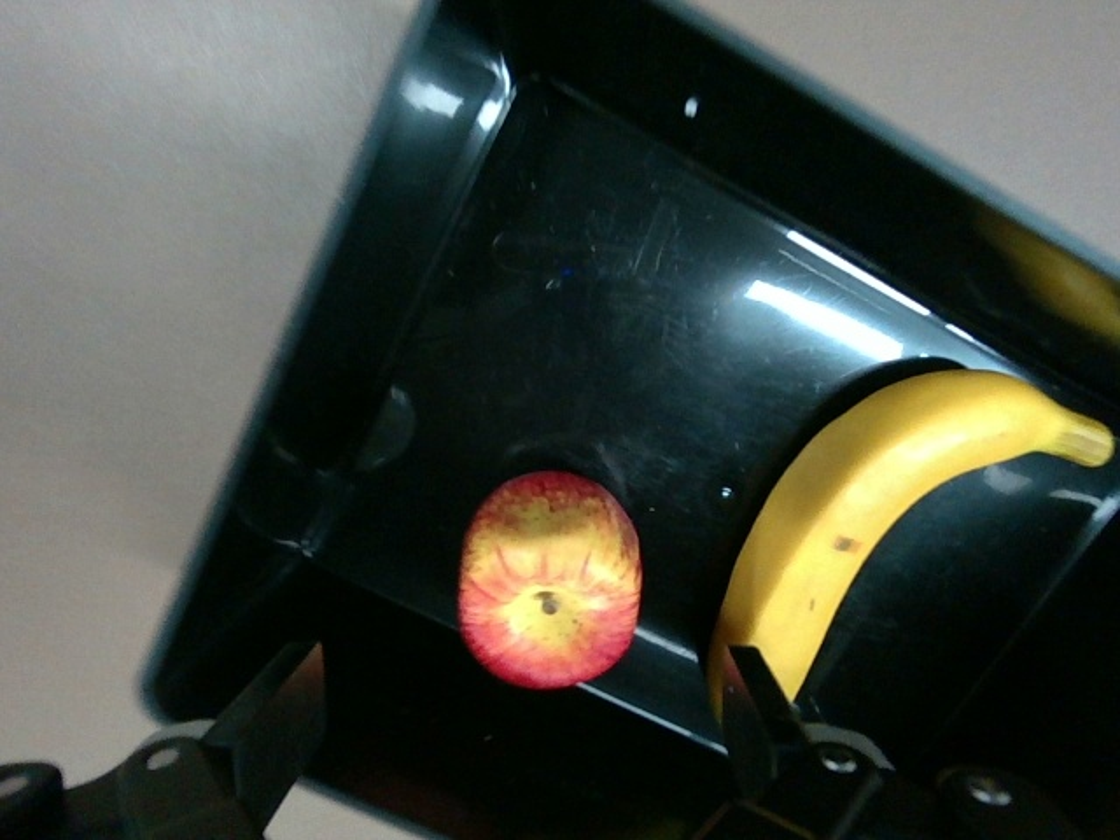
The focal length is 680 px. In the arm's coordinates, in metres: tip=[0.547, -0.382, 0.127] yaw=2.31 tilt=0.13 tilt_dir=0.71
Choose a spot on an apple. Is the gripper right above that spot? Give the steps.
Apple: pixel (550, 573)
Where the gripper would land: (534, 574)
Error right in the image: about 0.005 m
Error up in the image: about 0.001 m
Image right, in the arm's axes = (cos(yaw), sin(yaw)) = (cos(2.31), sin(2.31)) = (-0.674, 0.739)
Image up, in the arm's axes = (-sin(yaw), cos(yaw)) = (-0.739, -0.674)
Move = error right * image right + error up * image up = 0.005 * (-0.674, 0.739) + 0.001 * (-0.739, -0.674) = (-0.004, 0.003) m
New position = tip + move = (0.547, -0.382) + (-0.004, 0.003) = (0.543, -0.379) m
Length of the move = sqrt((-0.004)^2 + 0.003^2) = 0.005 m
Lined up (within 0.02 m)? 0.005 < 0.02, so yes
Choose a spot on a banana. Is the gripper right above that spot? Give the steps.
Banana: pixel (935, 427)
Where the gripper would land: (534, 574)
Error right in the image: about 0.144 m
Error up in the image: about 0.041 m
Image right, in the arm's axes = (cos(yaw), sin(yaw)) = (cos(2.31), sin(2.31)) = (-0.674, 0.739)
Image up, in the arm's axes = (-sin(yaw), cos(yaw)) = (-0.739, -0.674)
Move = error right * image right + error up * image up = 0.144 * (-0.674, 0.739) + 0.041 * (-0.739, -0.674) = (-0.127, 0.079) m
New position = tip + move = (0.547, -0.382) + (-0.127, 0.079) = (0.420, -0.303) m
Length of the move = sqrt((-0.127)^2 + 0.079^2) = 0.150 m
Lined up (within 0.02 m)? 0.150 >= 0.02, so no
